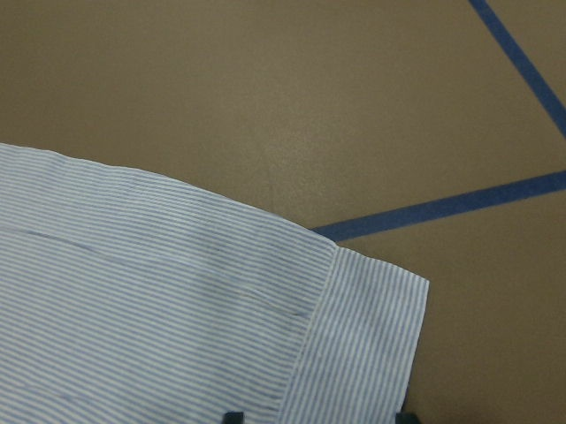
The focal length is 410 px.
1. Could you check if pixel 351,21 is closer to the camera than 40 centimeters? Write 1 for yes and 0 for no.
1
2. How far away does pixel 47,174 sit from the point where this was shot? Use a full sentence.
From where the picture was taken, pixel 47,174 is about 24.2 centimeters away.
3. How far is pixel 112,248 beyond pixel 37,400 as seen from the camera? Use a full sentence.
The depth gap between pixel 37,400 and the farther pixel 112,248 is 3.3 centimeters.
4. Estimate how far from the lens pixel 536,205 is. Use a full sentence.
From the lens, pixel 536,205 is about 19.3 centimeters away.
5. Can you tell how far pixel 17,320 is from the camera? Use a full sentence.
Pixel 17,320 is at a depth of 19.8 centimeters.
6. Give me the range from the camera to pixel 281,49. Use a full sentence.
Pixel 281,49 appears at a camera distance of 27.1 centimeters.
